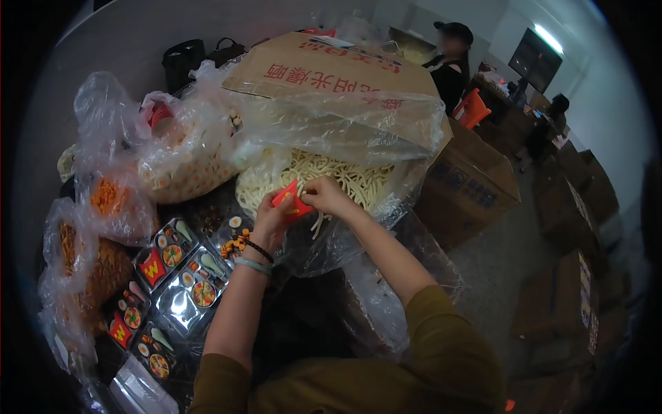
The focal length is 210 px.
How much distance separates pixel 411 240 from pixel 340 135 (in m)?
0.635

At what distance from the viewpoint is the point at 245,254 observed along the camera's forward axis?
33.6cm

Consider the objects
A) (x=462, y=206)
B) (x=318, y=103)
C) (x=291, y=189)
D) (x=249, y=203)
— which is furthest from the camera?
(x=462, y=206)

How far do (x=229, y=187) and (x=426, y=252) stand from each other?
76.2 cm

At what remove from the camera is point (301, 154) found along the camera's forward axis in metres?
0.585

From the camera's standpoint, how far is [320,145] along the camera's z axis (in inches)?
14.80

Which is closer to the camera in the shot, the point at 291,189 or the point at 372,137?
the point at 372,137

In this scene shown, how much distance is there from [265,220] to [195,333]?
0.305 m

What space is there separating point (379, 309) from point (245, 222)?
45.2cm

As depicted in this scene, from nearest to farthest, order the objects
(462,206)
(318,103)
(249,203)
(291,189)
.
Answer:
(318,103)
(291,189)
(249,203)
(462,206)

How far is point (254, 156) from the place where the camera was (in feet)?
1.626

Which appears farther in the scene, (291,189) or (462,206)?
(462,206)

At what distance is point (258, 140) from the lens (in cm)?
38.2

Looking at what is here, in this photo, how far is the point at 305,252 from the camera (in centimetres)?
47.1

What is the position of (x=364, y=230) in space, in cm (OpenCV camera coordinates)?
(5.1, 3.6, 36.8)

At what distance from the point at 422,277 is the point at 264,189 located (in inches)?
16.46

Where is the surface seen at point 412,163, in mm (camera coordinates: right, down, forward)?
(171, -104, 443)

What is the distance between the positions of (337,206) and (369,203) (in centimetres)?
19.7

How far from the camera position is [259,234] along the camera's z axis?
1.171 feet

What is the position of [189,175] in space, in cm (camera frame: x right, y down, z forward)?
(-33.9, -8.0, 40.2)

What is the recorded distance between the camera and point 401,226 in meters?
0.888

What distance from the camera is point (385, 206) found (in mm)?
494
